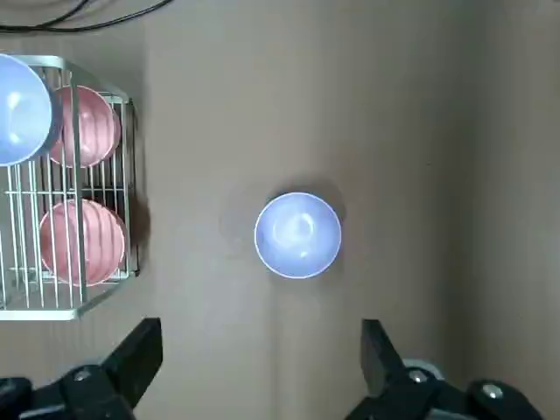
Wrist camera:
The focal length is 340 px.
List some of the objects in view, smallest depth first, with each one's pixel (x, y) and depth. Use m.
blue bowl: [31, 115], 0.431 m
metal dish rack: [28, 291], 0.511 m
pink bowl: [100, 126], 0.540 m
pink bowl: [104, 236], 0.559 m
blue bowl: [297, 235], 0.573 m

